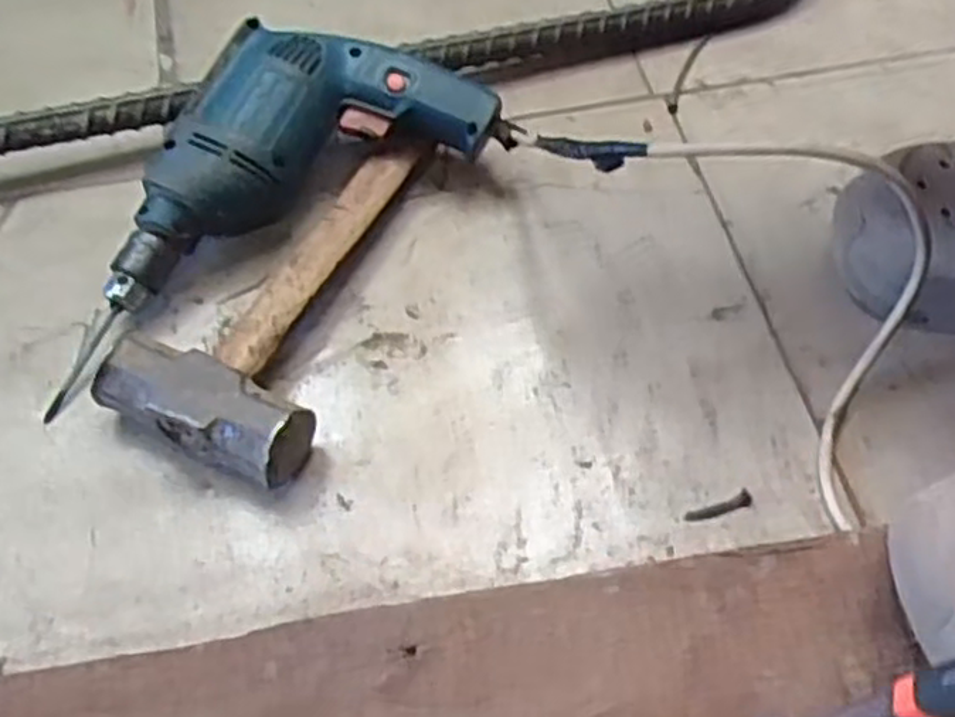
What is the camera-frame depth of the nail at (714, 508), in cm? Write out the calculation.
Opposite edges: (684, 520), (750, 493)
True size parallel to the image plane ≈ 3.9 cm
Size in pixels = √((750 − 684)² + (520 − 493)²) = 71 px
Focal length ≈ 940 px
Depth = focal length × true size ÷ size in pixels = 940 × 3.9 ÷ 71 = 51.6 cm
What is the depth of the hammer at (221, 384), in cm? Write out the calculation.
Opposite edges: (398, 139), (262, 487)
True size parallel to the image plane ≈ 22.9 cm
Size in pixels = √((398 − 262)² + (487 − 139)²) = 374 px
Depth = focal length × true size ÷ size in pixels = 940 × 22.9 ÷ 374 = 57.6 cm
